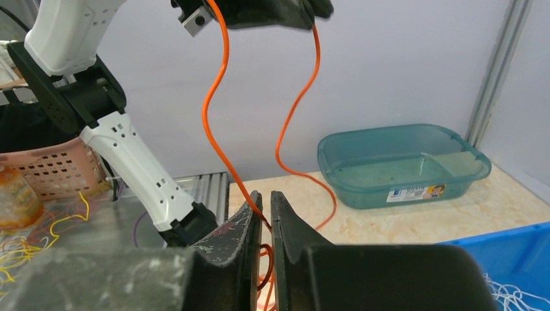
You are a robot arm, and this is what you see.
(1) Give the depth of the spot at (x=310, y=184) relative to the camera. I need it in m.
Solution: 0.734m.
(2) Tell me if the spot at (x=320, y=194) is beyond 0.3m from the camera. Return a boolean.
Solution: True
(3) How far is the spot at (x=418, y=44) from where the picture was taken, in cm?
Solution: 66.7cm.
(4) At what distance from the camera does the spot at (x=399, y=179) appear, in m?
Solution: 0.719m.
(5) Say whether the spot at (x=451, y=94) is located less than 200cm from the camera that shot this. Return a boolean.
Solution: True
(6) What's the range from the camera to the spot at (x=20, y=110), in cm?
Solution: 73.8cm.
